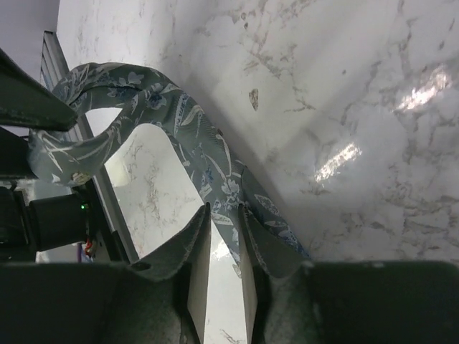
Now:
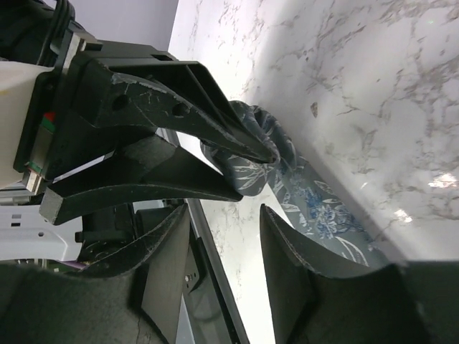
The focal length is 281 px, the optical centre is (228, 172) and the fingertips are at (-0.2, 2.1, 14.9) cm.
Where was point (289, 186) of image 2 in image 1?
[221, 196]
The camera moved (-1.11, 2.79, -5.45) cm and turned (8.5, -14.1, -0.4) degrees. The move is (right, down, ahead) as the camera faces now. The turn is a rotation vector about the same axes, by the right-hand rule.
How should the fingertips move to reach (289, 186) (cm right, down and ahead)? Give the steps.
In image 1: (221, 196)
Lens distortion: small
Corrected for the turn = (221, 196) rotated by (-8.5, 14.1, 0.4) degrees = (292, 240)
Parallax in y = 240 - 186 = 54 px
Pixels from centre = 240 - 172 = 68 px
Depth = (focal length * move down - pixels from centre * move ahead) / parallax = (281 * 2.79 - 68 * (-5.45)) / 54 = (783.99 - (-370.6)) / 54 = 1154.59 / 54 = 21.4 cm
Right of the camera = (x - centre x) * depth / focal length = (289 - 228) * 21.4 / 281 = 4.6 cm
Down from the camera = (y - centre y) * depth / focal length = (186 - 172) * 21.4 / 281 = 1.1 cm
Offset = (right, down, depth) - fingertips = (4.6, 1.1, 21.4) - (-0.2, 2.1, 14.9) = (4.8, -1.0, 6.5) cm
If I closed now, would that point be between the fingertips? no
